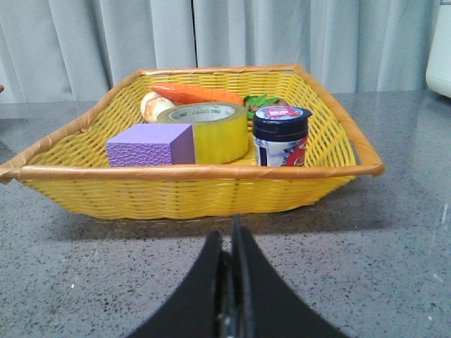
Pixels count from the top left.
The camera sees the yellow basket @ (132, 193) at a depth of 0.27 m.
I need to move sideways to line up with the carrot @ (182, 93), and the move is 0.07 m to the left.
To be in line with the yellow basket @ (132, 193), the fingertips should slide 0.07 m to the left.
The distance from the fingertips to the purple block @ (146, 144) is 0.19 m.
The yellow tape roll @ (220, 122) sits 0.27 m from the gripper's fingertips.
